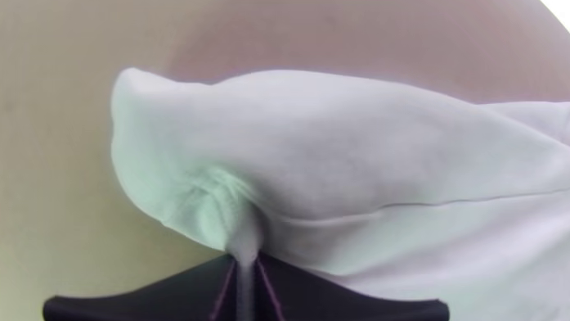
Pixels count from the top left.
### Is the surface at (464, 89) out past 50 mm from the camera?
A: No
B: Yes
B

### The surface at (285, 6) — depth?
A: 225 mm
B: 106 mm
B

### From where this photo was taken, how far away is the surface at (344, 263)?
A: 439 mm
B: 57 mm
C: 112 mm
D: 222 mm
C

